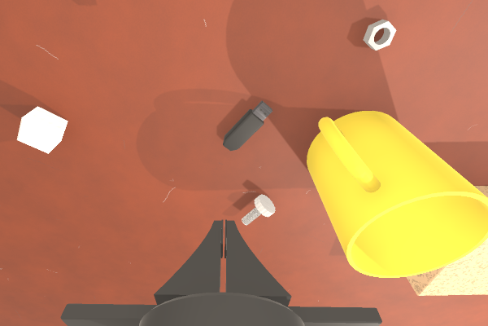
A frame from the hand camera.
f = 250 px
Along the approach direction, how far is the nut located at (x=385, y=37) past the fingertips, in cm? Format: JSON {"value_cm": 10.3}
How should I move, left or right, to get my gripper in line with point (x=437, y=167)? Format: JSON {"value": "right"}
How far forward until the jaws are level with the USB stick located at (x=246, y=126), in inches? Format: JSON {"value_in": 3.8}
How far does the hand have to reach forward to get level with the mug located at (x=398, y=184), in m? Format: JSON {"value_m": 0.017}
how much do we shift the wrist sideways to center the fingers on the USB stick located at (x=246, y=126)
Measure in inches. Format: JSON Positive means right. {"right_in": 0.7}
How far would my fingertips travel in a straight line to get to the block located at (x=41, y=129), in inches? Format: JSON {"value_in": 6.5}
